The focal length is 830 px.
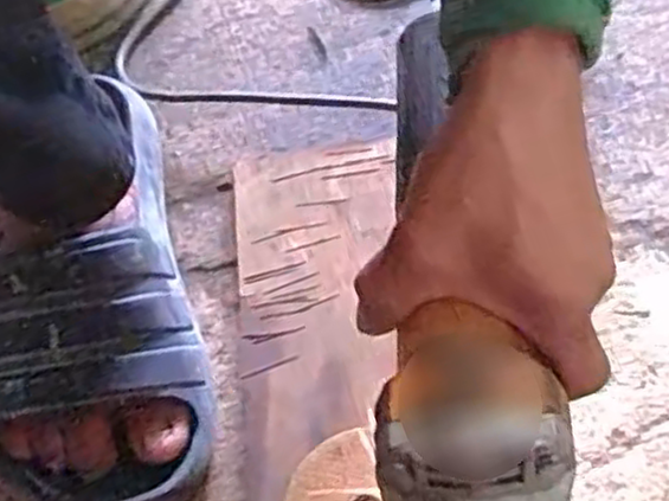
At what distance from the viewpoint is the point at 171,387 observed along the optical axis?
0.442 metres

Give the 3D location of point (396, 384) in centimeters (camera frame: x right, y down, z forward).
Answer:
(2.3, 4.8, 30.8)

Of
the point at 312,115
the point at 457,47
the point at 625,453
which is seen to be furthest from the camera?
the point at 312,115

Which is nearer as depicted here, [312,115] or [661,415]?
[661,415]

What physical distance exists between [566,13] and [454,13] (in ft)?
0.139

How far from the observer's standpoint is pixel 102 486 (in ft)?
1.446

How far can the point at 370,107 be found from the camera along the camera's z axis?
0.558m

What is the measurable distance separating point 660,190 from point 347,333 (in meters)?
0.220

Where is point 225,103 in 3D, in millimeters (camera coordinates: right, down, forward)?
(-74, -101, 576)

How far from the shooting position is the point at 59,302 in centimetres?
43.4

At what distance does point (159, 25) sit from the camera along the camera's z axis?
0.623m

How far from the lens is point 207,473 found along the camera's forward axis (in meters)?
0.451

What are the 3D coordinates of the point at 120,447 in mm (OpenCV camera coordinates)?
(-105, 96, 439)

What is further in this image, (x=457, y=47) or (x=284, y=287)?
(x=284, y=287)

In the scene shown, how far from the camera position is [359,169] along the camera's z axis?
0.516 m

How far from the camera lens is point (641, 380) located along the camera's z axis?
1.466 ft

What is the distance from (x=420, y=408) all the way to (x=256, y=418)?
0.165m

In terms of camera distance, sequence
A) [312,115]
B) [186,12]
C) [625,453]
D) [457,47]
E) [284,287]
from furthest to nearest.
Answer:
1. [186,12]
2. [312,115]
3. [284,287]
4. [625,453]
5. [457,47]

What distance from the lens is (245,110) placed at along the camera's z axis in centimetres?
57.3

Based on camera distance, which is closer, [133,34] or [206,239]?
[206,239]

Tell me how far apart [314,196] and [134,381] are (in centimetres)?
15.0

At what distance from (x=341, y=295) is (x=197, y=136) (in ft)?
0.553

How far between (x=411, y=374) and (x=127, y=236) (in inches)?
7.91
